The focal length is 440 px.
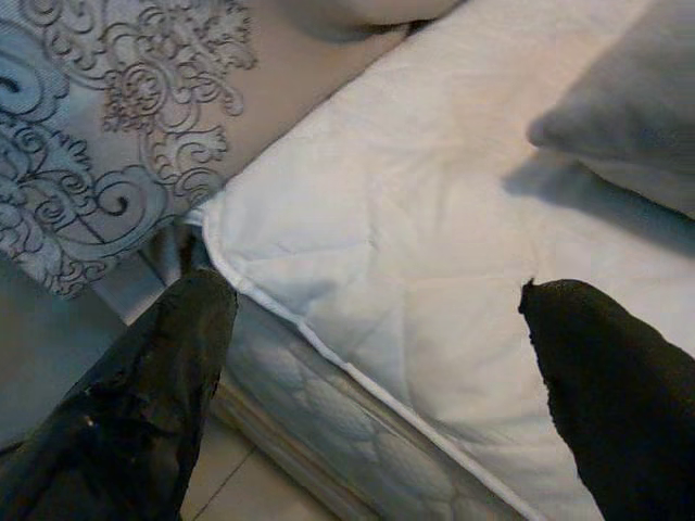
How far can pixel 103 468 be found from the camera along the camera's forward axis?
55 mm

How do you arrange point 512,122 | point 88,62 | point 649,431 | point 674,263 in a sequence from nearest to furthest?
point 649,431
point 88,62
point 674,263
point 512,122

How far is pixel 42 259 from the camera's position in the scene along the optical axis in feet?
0.944

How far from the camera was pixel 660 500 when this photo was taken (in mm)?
62

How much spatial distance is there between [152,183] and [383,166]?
174 mm

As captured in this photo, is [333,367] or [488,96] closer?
[333,367]

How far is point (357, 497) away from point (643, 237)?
15.66 inches

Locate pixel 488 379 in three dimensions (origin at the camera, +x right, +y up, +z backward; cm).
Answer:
(9.1, -7.8, -27.9)

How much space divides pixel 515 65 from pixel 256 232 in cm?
32.6

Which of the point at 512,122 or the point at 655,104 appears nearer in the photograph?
the point at 655,104

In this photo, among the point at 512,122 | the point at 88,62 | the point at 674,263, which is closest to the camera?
the point at 88,62

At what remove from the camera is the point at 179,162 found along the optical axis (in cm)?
30.5

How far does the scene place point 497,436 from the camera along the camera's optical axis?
272 mm

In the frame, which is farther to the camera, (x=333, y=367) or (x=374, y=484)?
(x=374, y=484)

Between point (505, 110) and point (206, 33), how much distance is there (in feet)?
0.867

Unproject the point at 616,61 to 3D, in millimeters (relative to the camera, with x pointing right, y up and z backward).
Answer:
(173, 124, -278)

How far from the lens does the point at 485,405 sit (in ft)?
0.907

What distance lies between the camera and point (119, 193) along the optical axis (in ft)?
0.937

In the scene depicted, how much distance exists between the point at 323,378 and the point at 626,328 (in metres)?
0.285

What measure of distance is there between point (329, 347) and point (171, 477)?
24.9 centimetres

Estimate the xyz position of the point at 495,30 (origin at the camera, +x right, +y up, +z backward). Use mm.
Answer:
(172, 255, -498)

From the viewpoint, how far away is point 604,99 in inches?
10.82

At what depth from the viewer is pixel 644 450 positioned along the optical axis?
6.5 centimetres
